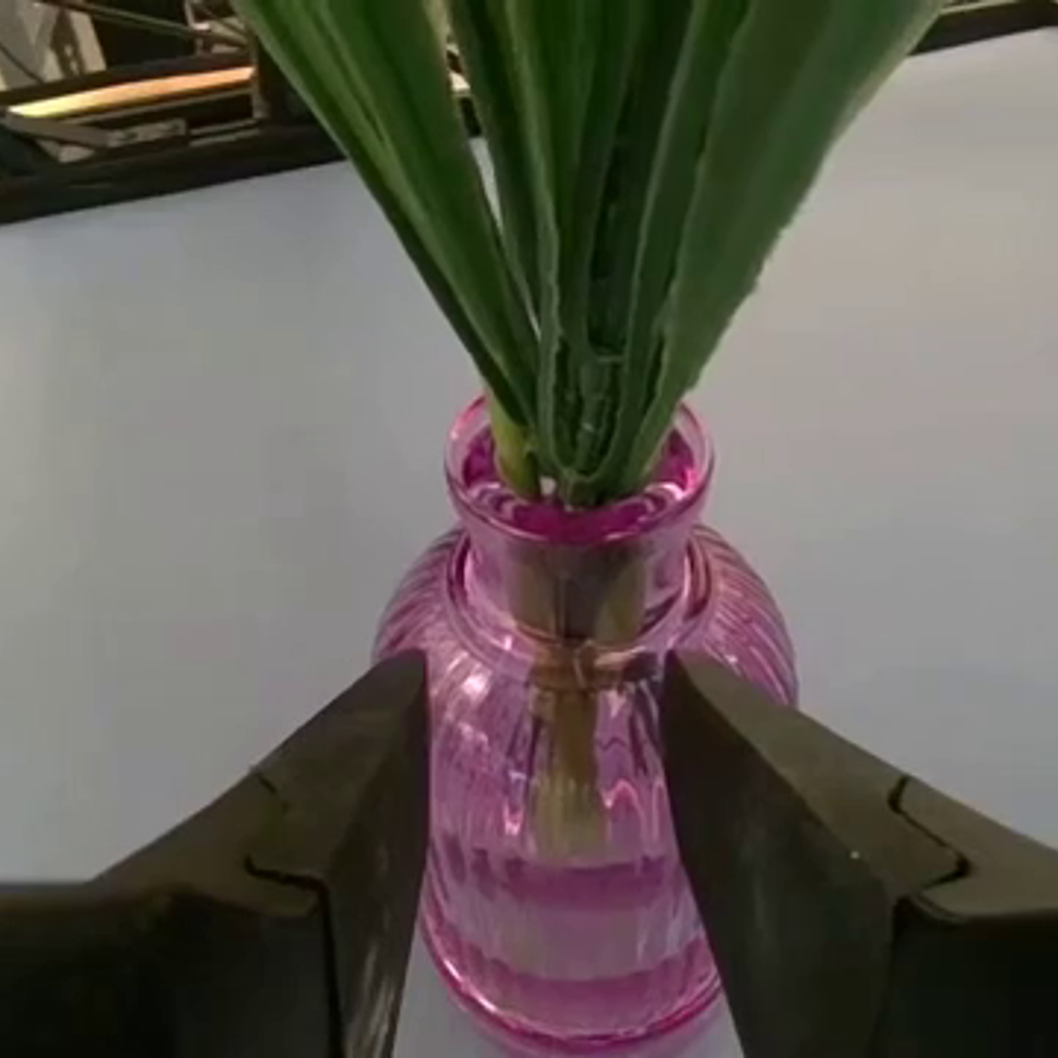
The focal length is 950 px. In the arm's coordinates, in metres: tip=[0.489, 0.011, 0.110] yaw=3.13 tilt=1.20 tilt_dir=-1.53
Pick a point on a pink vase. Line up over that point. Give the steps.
Pink vase: at (571, 747)
Where the gripper would land: (550, 693)
Gap right in the image: about 0.002 m
Gap up in the image: about -0.001 m
Image right, in the arm's axes = (cos(yaw), sin(yaw)) = (cos(3.13), sin(3.13)) = (-1.000, 0.012)
Image up, in the arm's axes = (-sin(yaw), cos(yaw)) = (-0.012, -1.000)
Move = gap right * image right + gap up * image up = 0.002 * (-1.000, 0.012) + (-0.001) * (-0.012, -1.000) = (-0.002, 0.001) m
New position = tip + move = (0.489, 0.011) + (-0.002, 0.001) = (0.487, 0.012) m
Distance to move = sqrt((-0.002)^2 + 0.001^2) = 0.002 m
Lined up before the move (within 0.02 m)? 0.002 < 0.02, so yes
